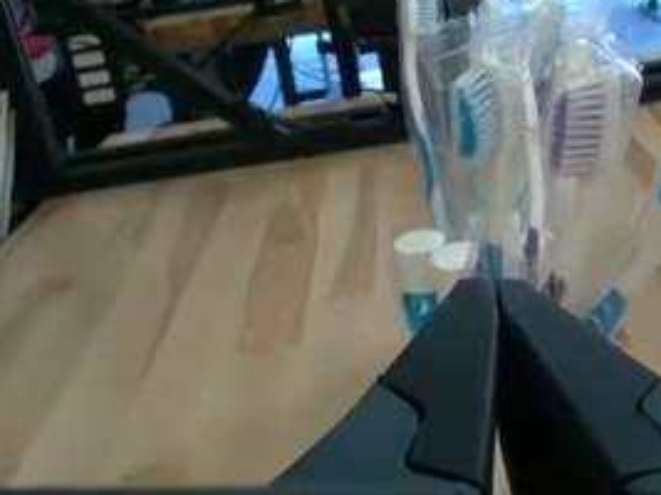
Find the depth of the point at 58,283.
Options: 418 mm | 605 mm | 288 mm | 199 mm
605 mm
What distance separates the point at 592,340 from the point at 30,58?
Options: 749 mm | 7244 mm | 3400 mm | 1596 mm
749 mm
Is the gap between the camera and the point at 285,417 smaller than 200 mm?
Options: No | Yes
No
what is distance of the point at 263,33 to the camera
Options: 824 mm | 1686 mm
1686 mm
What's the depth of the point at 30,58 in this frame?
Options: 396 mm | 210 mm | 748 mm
748 mm
